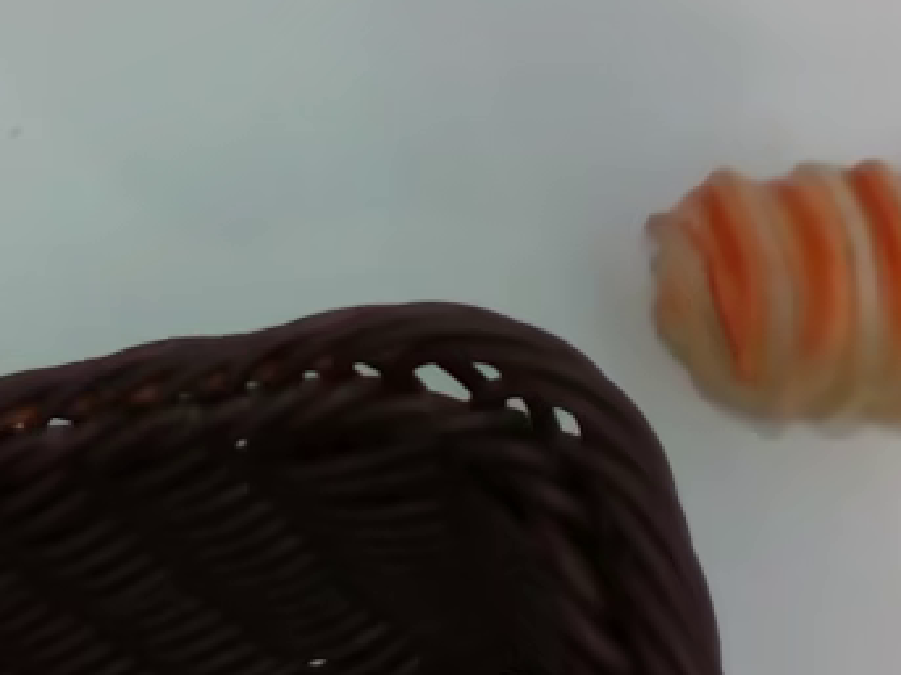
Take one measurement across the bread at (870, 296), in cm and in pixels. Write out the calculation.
Physical size ≈ 6.4 cm
Edge pixels: (870, 161), (870, 424)
Apparent size = 424 − 161 = 263 px
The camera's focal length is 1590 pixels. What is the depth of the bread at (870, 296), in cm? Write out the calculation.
Depth = focal length × physical size ÷ apparent size = 1590 × 6.4 ÷ 263 = 38.7 cm
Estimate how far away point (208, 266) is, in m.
0.398
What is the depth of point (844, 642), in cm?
36.7
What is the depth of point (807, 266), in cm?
36.8
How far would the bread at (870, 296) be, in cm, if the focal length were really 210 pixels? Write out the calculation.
Depth = focal length × physical size ÷ apparent size = 210 × 6.4 ÷ 263 = 5.1 cm
